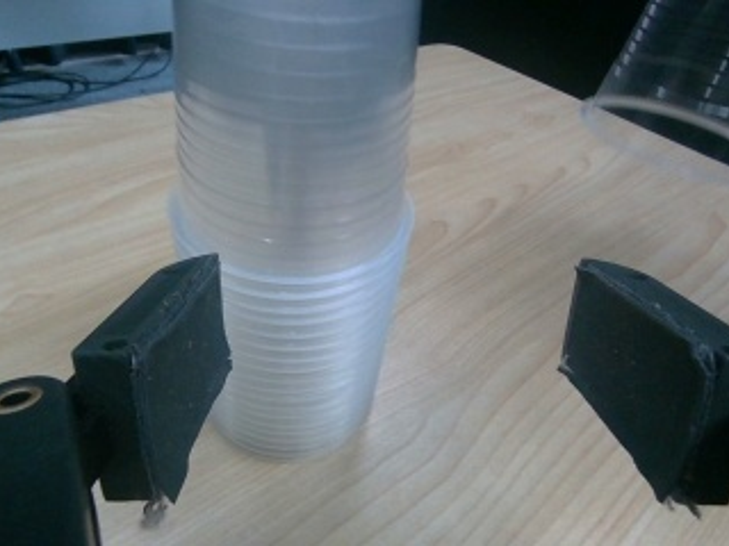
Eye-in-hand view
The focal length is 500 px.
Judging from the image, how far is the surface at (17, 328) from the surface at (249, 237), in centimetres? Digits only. 15.8
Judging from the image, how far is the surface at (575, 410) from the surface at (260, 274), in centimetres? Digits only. 15.9
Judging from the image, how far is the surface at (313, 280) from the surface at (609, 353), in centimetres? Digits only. 7.1
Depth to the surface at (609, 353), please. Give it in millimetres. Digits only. 77
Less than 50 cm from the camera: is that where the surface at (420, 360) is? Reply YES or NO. YES.
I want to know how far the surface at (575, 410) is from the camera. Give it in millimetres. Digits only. 215
